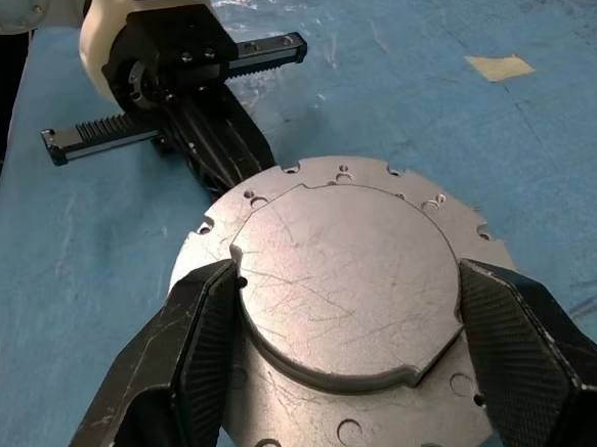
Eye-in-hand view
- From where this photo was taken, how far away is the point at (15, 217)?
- It's roughly 20.0 cm from the lens.
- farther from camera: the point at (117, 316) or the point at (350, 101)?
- The point at (350, 101) is more distant.
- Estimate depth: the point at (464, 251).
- 10.6 cm.
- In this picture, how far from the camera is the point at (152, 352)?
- About 6.6 cm.
